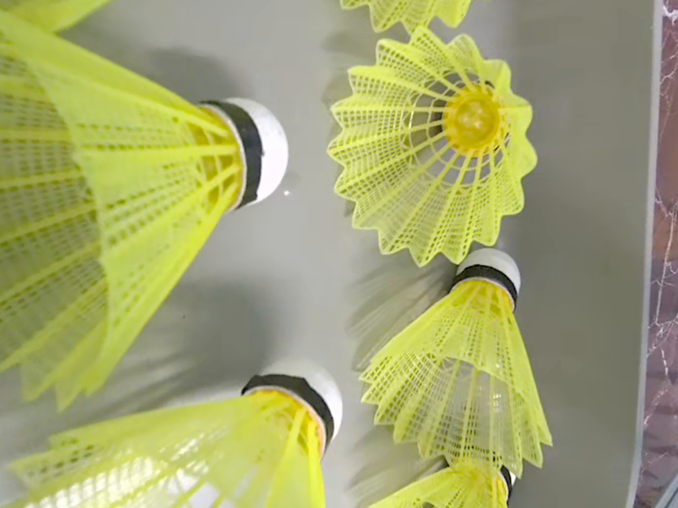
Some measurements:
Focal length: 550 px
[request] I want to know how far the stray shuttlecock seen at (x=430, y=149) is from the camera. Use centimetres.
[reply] Roughly 20.4 cm.
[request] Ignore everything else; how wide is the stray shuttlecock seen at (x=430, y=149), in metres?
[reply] I'd estimate 0.060 m.
